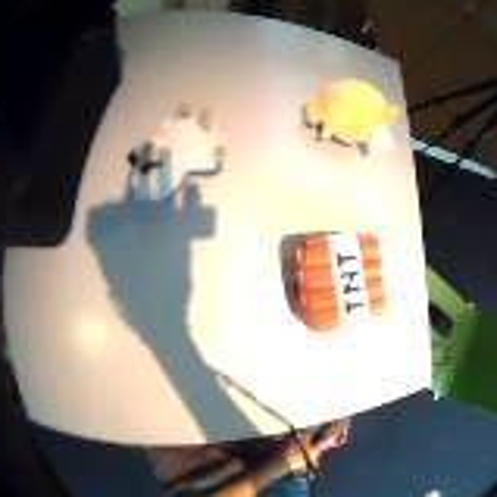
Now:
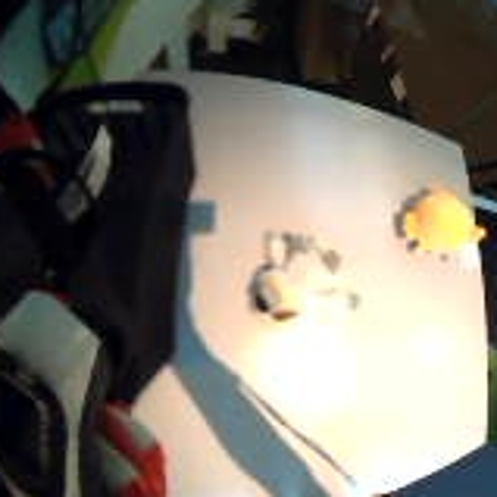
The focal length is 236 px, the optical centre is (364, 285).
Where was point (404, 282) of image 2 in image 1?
[300, 165]
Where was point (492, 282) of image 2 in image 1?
[464, 239]
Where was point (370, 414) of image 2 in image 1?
[242, 311]
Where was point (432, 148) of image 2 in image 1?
[361, 57]
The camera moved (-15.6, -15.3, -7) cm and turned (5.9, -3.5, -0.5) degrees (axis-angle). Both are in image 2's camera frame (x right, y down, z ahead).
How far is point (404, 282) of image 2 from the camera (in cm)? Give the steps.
Same point in image 1: (300, 165)
Lens distortion: too large to triangulate
Estimated depth ≈ 44.3 cm
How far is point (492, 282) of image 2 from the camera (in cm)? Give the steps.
Same point in image 1: (464, 239)
Lens distortion: too large to triangulate
Estimated depth ≈ 177.4 cm
